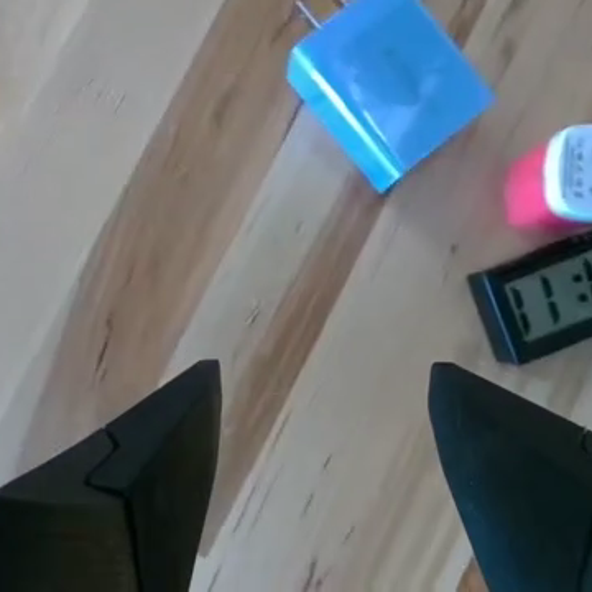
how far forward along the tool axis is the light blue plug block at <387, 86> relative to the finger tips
9.0 centimetres
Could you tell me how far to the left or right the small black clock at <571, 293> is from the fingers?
Right: 9.6 centimetres
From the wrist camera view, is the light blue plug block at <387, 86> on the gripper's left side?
Nope
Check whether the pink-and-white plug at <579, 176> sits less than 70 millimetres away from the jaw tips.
Nope
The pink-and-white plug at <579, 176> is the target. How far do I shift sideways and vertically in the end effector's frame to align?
Right: 8.6 centimetres, up: 3.5 centimetres
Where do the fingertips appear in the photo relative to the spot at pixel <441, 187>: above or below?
Below
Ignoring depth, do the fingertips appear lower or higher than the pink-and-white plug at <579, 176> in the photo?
Lower
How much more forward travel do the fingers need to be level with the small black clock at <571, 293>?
8.2 centimetres
